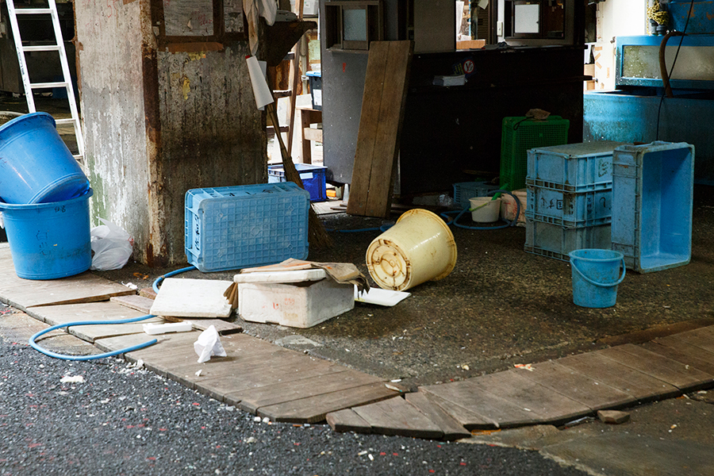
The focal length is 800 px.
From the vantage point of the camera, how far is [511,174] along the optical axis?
770 cm

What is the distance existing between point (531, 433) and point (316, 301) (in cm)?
165

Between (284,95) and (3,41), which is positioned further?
(3,41)

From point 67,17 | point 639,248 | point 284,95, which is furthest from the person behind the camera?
point 67,17

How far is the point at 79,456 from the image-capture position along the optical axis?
310 cm

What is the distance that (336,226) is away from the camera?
7340 millimetres

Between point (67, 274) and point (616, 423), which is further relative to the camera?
point (67, 274)

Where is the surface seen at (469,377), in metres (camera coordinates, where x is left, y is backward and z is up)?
(-0.54, -3.84, -0.67)

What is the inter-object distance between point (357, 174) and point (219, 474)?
500cm

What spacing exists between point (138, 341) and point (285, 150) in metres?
2.59

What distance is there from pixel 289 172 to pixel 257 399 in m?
3.39

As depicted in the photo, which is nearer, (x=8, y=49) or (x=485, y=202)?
(x=485, y=202)

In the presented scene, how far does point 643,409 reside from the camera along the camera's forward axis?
3.54 meters

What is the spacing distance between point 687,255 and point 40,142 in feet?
15.2

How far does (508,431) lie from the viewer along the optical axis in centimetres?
330

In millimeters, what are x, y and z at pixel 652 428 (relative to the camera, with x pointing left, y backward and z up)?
(-1238, -3361, -799)

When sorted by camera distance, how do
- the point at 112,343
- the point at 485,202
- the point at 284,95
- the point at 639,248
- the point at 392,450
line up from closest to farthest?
1. the point at 392,450
2. the point at 112,343
3. the point at 639,248
4. the point at 485,202
5. the point at 284,95

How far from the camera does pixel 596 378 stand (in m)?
3.77

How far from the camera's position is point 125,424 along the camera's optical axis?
3395 millimetres

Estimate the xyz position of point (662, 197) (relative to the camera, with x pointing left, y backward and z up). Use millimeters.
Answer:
(-2205, -5801, 295)

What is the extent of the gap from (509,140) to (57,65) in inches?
516

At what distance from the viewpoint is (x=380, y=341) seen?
171 inches

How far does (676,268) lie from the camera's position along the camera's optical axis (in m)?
5.68
